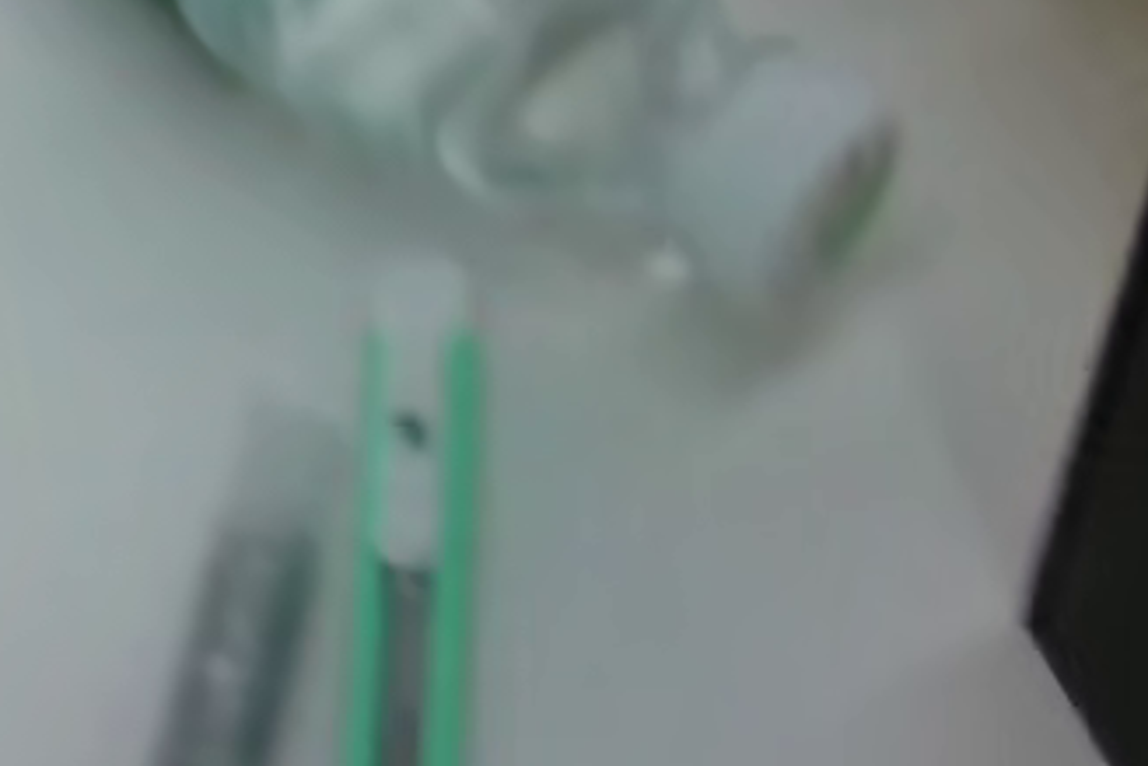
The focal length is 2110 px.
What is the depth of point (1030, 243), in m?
0.30
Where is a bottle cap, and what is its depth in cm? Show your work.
Pixel: (782, 169)
Edges: (693, 265), (869, 89)
Apparent size = sqrt((869 - 693)**2 + (265 - 89)**2) = 249 px
Actual size ~ 3.2 cm
Depth = focal length * actual size / apparent size = 2110 * 3.2 / 249 = 27.1 cm
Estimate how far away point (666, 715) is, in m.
0.28
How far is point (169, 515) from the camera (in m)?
0.30
